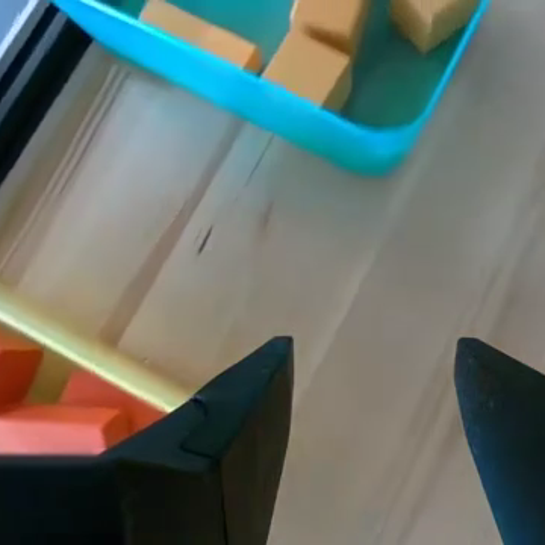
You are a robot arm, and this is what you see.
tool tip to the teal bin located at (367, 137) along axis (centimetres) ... 8.1
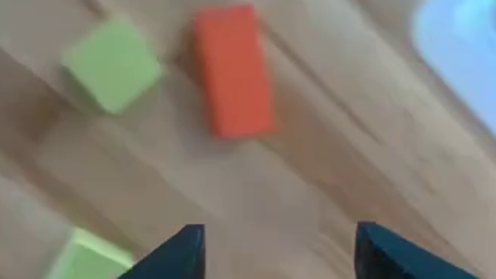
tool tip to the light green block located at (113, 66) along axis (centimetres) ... 10.5
